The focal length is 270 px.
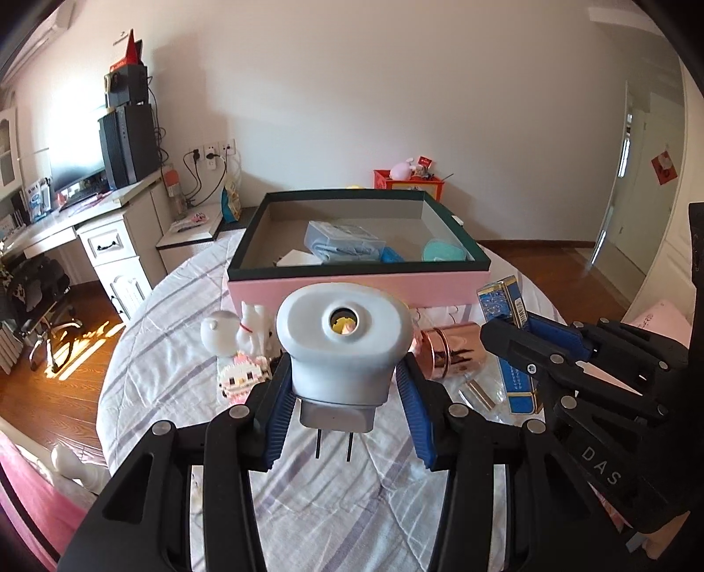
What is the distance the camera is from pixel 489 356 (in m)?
0.235

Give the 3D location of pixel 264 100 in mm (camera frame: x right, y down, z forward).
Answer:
(-400, -936, 1057)

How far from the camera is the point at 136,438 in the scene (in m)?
0.153

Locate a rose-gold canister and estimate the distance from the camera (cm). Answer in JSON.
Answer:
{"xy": [453, 354], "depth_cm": 19.8}

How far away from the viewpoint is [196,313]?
0.918 ft

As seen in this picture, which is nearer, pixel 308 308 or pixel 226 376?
pixel 308 308

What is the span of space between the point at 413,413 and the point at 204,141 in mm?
1500

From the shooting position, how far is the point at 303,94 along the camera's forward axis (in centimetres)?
108.1

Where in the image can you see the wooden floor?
(79, 354)

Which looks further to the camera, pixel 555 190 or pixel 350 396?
pixel 555 190

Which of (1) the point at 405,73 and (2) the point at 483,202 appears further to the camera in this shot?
(2) the point at 483,202

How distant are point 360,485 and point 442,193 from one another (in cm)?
169.4

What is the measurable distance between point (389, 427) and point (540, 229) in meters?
2.441

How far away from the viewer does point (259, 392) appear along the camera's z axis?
8.5 centimetres

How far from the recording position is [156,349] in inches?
9.12

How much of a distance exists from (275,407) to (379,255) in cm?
28.9

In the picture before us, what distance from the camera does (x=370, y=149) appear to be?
1.321 metres

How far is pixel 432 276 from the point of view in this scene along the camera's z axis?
27.1 cm

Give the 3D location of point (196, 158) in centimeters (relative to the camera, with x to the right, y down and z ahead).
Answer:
(-77.5, -68.2, 113.3)
